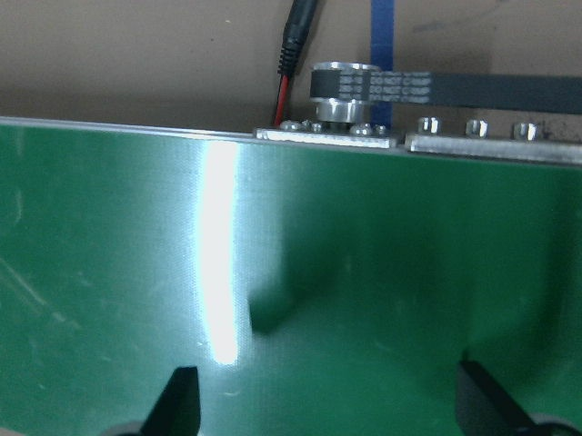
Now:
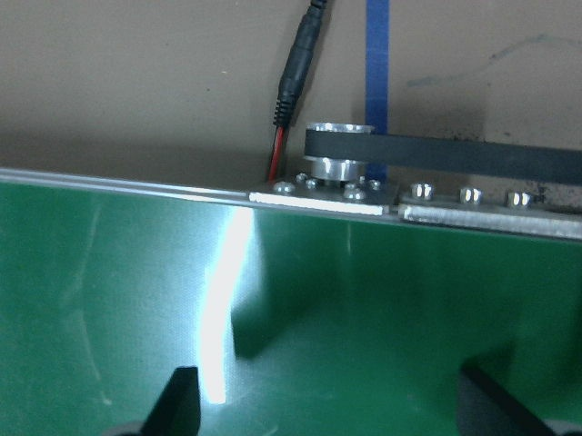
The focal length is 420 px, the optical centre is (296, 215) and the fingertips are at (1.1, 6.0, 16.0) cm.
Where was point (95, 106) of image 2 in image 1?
[96, 59]
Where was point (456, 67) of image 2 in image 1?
[463, 11]
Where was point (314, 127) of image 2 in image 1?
[320, 67]
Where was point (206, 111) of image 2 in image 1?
[210, 62]
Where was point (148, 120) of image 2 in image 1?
[151, 72]
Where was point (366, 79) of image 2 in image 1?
[372, 25]
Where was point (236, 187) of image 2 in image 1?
[242, 129]
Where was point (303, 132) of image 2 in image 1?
[308, 78]
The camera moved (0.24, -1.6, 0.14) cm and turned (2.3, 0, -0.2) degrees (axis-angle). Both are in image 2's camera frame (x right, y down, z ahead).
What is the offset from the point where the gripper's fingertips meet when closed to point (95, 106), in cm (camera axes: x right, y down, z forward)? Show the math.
In image 1: (96, 59)
Lens distortion: small
Corrected for the turn = (96, 59) rotated by (-2.3, 0, 0.2) degrees = (99, 77)
Parallax in y = 77 − 106 = -29 px
Pixels from centre = 77 − 215 = -138 px
Depth = (focal length × move down − pixels from centre × move ahead) ÷ parallax = (420 × (-1.6) − (-138) × 0.14) ÷ (-29) = (-672 − (-19.32)) ÷ (-29) = -652.68 ÷ (-29) = 22.5 cm
Right of the camera = (x − centre x) × depth ÷ focal length = (95 − 296) × 22.5 ÷ 420 = -10.8 cm
Down from the camera = (y − centre y) × depth ÷ focal length = (106 − 215) × 22.5 ÷ 420 = -5.8 cm
From the fingertips = (right, down, depth) − fingertips = (-10.8, -5.8, 22.5) − (1.1, 6.0, 16.0) = (-11.9, -11.8, 6.5) cm
Between the fingers? no
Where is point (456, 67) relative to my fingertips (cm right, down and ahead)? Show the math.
In image 1: (463, 11)
Lens distortion: small
Corrected for the turn = (463, 11) rotated by (-2.3, 0, 0.2) degrees = (461, 32)
Parallax in y = 32 − 67 = -35 px
Pixels from centre = 32 − 215 = -183 px
Depth = (focal length × move down − pixels from centre × move ahead) ÷ parallax = (420 × (-1.6) − (-183) × 0.14) ÷ (-35) = (-672 − (-25.62)) ÷ (-35) = -646.38 ÷ (-35) = 18.5 cm
Right of the camera = (x − centre x) × depth ÷ focal length = (456 − 296) × 18.5 ÷ 420 = 7.0 cm
Down from the camera = (y − centre y) × depth ÷ focal length = (67 − 215) × 18.5 ÷ 420 = -6.5 cm
From the fingertips = (right, down, depth) − fingertips = (7.0, -6.5, 18.5) − (1.1, 6.0, 16.0) = (5.9, -12.5, 2.5) cm
Between the fingers? no
